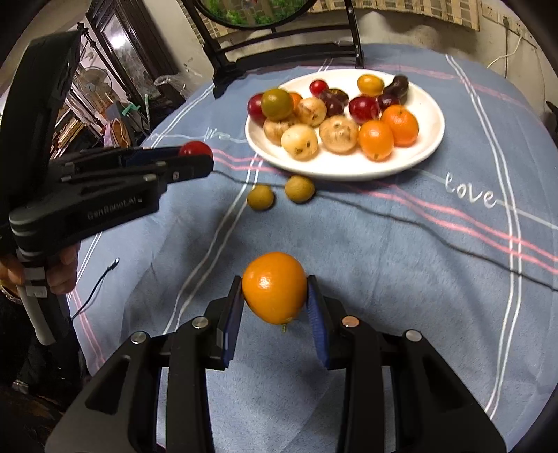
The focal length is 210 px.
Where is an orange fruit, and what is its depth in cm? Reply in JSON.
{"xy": [274, 280], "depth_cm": 10.4}
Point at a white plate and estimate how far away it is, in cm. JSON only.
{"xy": [330, 164], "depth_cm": 21.5}
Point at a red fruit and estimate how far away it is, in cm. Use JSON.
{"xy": [363, 107], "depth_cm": 20.7}
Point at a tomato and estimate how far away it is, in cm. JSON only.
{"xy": [192, 148], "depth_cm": 15.2}
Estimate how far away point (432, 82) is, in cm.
23.2
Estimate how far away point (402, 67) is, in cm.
27.7
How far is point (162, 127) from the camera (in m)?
0.428
